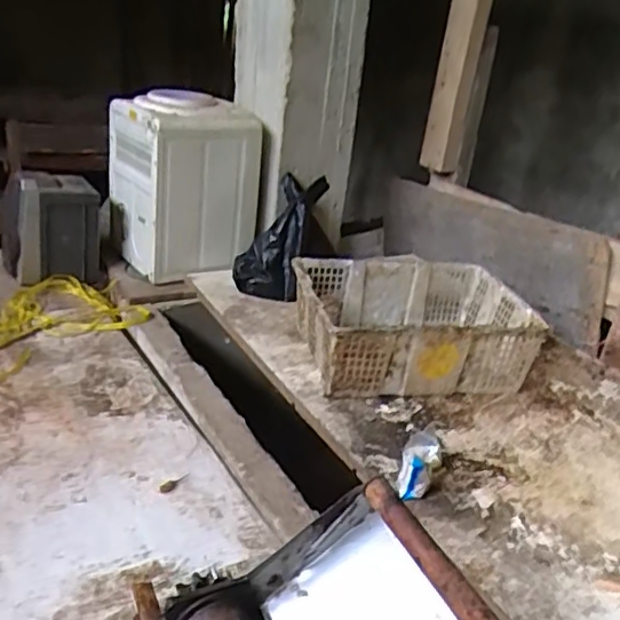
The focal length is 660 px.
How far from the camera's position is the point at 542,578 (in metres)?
0.92

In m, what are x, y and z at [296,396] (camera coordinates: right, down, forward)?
(-0.026, 0.169, 1.287)

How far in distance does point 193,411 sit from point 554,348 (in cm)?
90.1

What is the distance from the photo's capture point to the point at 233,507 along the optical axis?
101.7 centimetres

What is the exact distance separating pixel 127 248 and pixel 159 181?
24.8 centimetres

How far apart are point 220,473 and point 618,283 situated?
3.396ft

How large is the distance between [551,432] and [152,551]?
772 mm

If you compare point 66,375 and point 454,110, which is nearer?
point 66,375

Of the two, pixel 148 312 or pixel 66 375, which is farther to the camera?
pixel 148 312

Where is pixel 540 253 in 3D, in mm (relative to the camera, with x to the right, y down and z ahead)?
(599, -147, 1707)

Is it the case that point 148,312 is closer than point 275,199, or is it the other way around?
point 148,312

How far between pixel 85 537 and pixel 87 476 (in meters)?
0.14

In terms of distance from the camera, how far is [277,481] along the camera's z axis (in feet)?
3.55

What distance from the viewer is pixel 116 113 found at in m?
1.78

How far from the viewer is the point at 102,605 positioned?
826 millimetres

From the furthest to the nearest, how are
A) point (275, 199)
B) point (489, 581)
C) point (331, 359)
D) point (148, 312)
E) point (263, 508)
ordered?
1. point (275, 199)
2. point (148, 312)
3. point (331, 359)
4. point (263, 508)
5. point (489, 581)

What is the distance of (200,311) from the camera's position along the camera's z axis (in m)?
1.67

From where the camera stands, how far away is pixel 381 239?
7.346ft

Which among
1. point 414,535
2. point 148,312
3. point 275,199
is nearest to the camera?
point 414,535

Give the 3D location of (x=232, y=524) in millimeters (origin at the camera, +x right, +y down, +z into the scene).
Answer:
(-115, 320, 980)

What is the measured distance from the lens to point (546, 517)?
40.79 inches

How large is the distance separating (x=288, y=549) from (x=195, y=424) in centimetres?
67.6

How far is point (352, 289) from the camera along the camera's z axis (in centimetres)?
151.9
